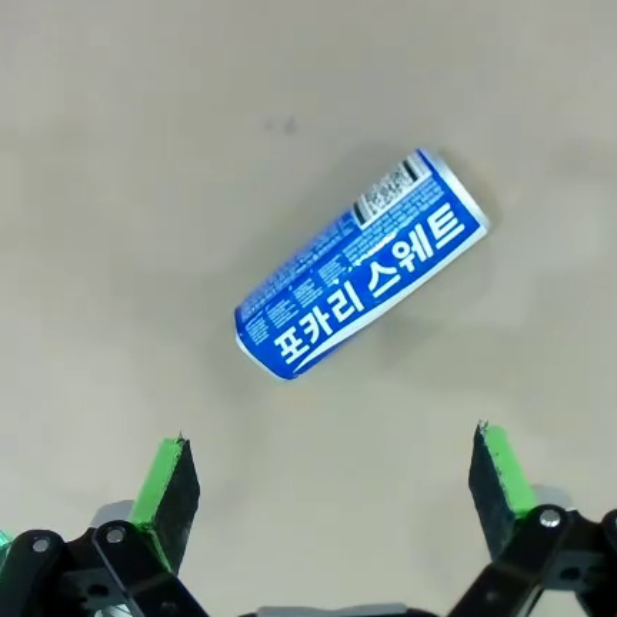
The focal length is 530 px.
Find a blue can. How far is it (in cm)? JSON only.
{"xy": [416, 220], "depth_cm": 23.0}
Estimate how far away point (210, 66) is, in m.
0.30
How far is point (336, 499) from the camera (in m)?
0.32
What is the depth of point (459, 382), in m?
0.28
